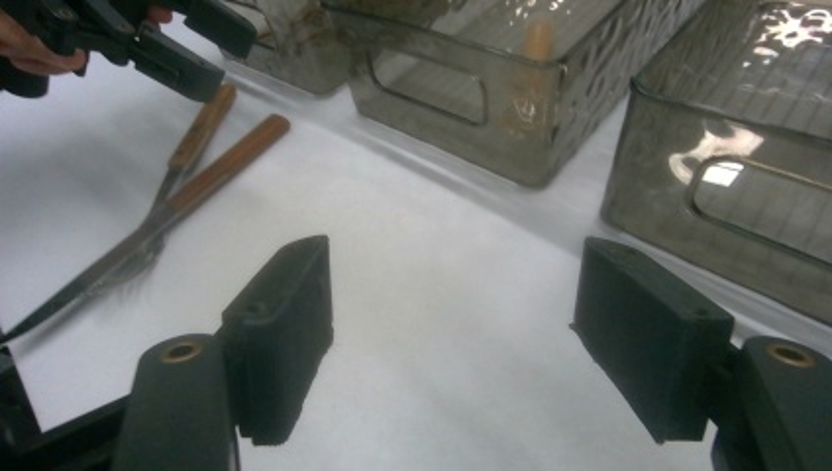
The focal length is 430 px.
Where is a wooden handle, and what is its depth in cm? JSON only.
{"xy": [273, 128], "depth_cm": 29.4}
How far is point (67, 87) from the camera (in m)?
0.395
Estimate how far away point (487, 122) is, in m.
0.219
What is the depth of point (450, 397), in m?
0.173
